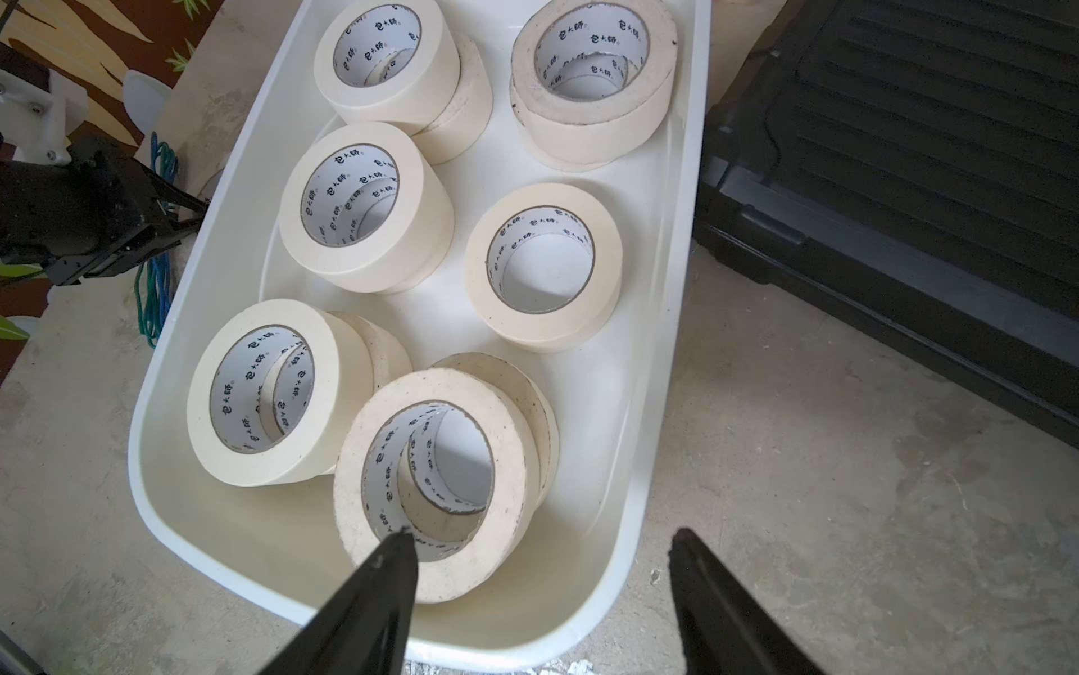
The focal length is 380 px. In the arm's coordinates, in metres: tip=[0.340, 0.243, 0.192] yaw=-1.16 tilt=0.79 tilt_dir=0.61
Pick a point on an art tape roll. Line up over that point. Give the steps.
Art tape roll: at (376, 90)
Where the gripper would land: (587, 499)
Offset right in the picture ≈ -0.151 m
Offset up in the picture ≈ 0.281 m
Picture right, in the arm's axes = (cos(yaw), sin(yaw)) = (cos(-1.16), sin(-1.16)) = (0.399, -0.917)
Picture up, in the arm's axes = (-sin(yaw), cos(yaw)) = (0.917, 0.399)
Move = offset right × picture right + offset up × picture up = -0.151 × (0.399, -0.917) + 0.281 × (0.917, 0.399) = (0.197, 0.251) m
Goal = tip + move = (0.340, 0.243) + (0.197, 0.251) = (0.537, 0.494) m
Length of the move = √(0.197² + 0.251²) = 0.319 m
Lined up before the move (within 0.02 m)? 0.319 ≥ 0.02, so no
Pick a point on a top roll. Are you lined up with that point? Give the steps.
Top roll: at (593, 57)
Where the gripper would land: (587, 499)
Offset right in the picture ≈ 0.016 m
Offset up in the picture ≈ 0.320 m
Picture right, in the arm's axes = (cos(yaw), sin(yaw)) = (cos(-1.16), sin(-1.16)) = (0.399, -0.917)
Picture up, in the arm's axes = (-sin(yaw), cos(yaw)) = (0.917, 0.399)
Move = offset right × picture right + offset up × picture up = 0.016 × (0.399, -0.917) + 0.320 × (0.917, 0.399) = (0.300, 0.113) m
Goal = tip + move = (0.340, 0.243) + (0.300, 0.113) = (0.640, 0.356) m
Length of the move = √(0.300² + 0.113²) = 0.321 m
Lined up (within 0.02 m)? 0.321 ≥ 0.02, so no
